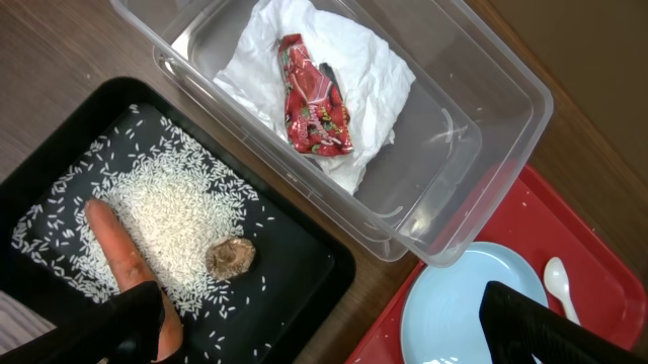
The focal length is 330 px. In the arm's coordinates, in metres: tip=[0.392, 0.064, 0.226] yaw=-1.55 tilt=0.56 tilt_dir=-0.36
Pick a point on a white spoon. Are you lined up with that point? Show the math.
White spoon: pixel (557, 281)
Spot straight below the gripper: (267, 230)
Offset right in the picture ~ 0.343 m
Offset up in the picture ~ -0.062 m
Picture right, in the arm's axes = (cos(yaw), sin(yaw)) = (cos(-1.55), sin(-1.55)) = (0.021, -1.000)
Picture up, in the arm's axes = (-sin(yaw), cos(yaw)) = (1.000, 0.021)
Move = offset right * picture right + offset up * picture up = 0.343 * (0.021, -1.000) + (-0.062) * (1.000, 0.021) = (-0.055, -0.344) m
New position = tip + move = (0.392, 0.064) + (-0.055, -0.344) = (0.337, -0.280) m
Length of the move = sqrt((-0.055)**2 + (-0.344)**2) = 0.348 m
Lined up (within 0.02 m)? 0.348 >= 0.02, so no
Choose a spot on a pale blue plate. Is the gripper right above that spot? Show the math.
Pale blue plate: pixel (441, 334)
Spot straight below the gripper: (267, 230)
Offset right in the picture ~ 0.192 m
Offset up in the picture ~ -0.115 m
Picture right, in the arm's axes = (cos(yaw), sin(yaw)) = (cos(-1.55), sin(-1.55)) = (0.021, -1.000)
Picture up, in the arm's axes = (-sin(yaw), cos(yaw)) = (1.000, 0.021)
Move = offset right * picture right + offset up * picture up = 0.192 * (0.021, -1.000) + (-0.115) * (1.000, 0.021) = (-0.111, -0.194) m
New position = tip + move = (0.392, 0.064) + (-0.111, -0.194) = (0.281, -0.130) m
Length of the move = sqrt((-0.111)**2 + (-0.194)**2) = 0.224 m
Lined up (within 0.02 m)? 0.224 >= 0.02, so no
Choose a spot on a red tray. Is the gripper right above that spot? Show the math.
Red tray: pixel (534, 223)
Spot straight below the gripper: (267, 230)
Offset right in the picture ~ 0.318 m
Offset up in the picture ~ 0.005 m
Picture right, in the arm's axes = (cos(yaw), sin(yaw)) = (cos(-1.55), sin(-1.55)) = (0.021, -1.000)
Picture up, in the arm's axes = (-sin(yaw), cos(yaw)) = (1.000, 0.021)
Move = offset right * picture right + offset up * picture up = 0.318 * (0.021, -1.000) + 0.005 * (1.000, 0.021) = (0.012, -0.318) m
New position = tip + move = (0.392, 0.064) + (0.012, -0.318) = (0.404, -0.254) m
Length of the move = sqrt(0.012**2 + (-0.318)**2) = 0.318 m
Lined up (within 0.02 m)? 0.318 >= 0.02, so no
